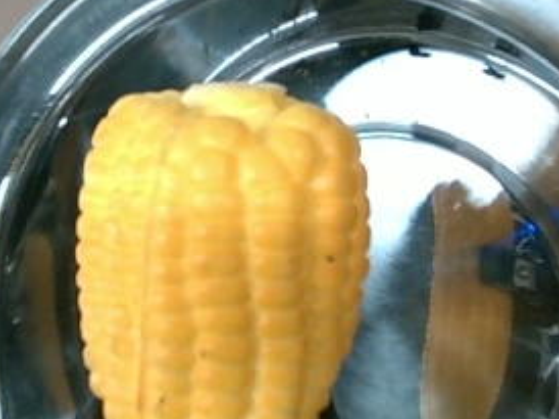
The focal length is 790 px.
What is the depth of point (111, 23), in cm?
17.7
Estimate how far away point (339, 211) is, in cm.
11.6
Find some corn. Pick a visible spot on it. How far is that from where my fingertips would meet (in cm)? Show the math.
Where the fingertips would meet: pixel (224, 399), depth ≈ 16.4 cm
Corn: pixel (223, 236), depth ≈ 11.3 cm
Forward = object depth − fingertip depth = 11.3 − 16.4 = -5.1 cm
Right of the fingertips ≈ 0.3 cm
Down from the fingertips ≈ -4.2 cm
Total distance = √(forward² + right² + down²) = √((-5.1)² + 0.3² + (-4.2)²) = 6.6 cm
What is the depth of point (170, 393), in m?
0.116
